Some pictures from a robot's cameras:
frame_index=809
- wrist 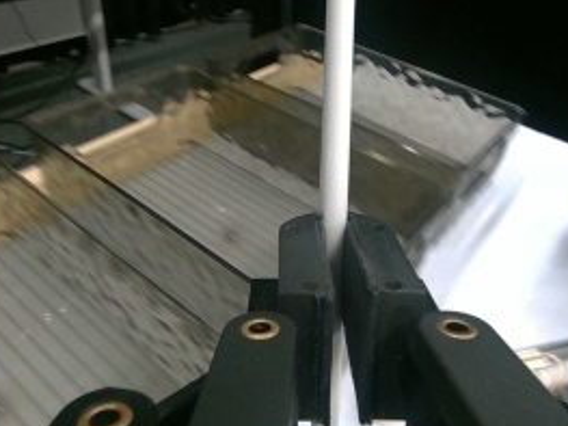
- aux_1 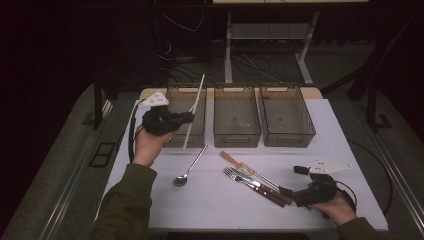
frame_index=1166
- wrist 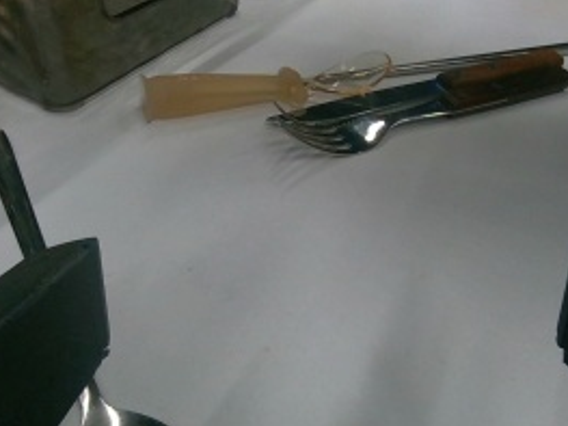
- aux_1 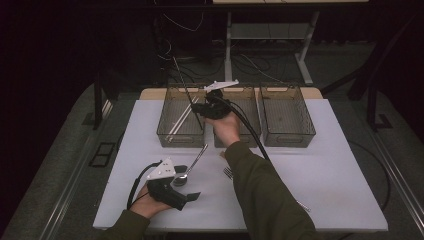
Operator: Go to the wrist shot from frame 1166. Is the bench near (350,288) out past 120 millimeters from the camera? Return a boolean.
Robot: True
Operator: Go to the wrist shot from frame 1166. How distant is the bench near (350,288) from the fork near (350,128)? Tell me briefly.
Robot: The distance is about 90 millimeters.
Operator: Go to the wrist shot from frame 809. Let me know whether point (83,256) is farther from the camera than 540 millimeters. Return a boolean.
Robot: False
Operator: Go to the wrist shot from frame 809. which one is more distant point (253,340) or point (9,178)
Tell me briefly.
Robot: Looks like point (9,178).
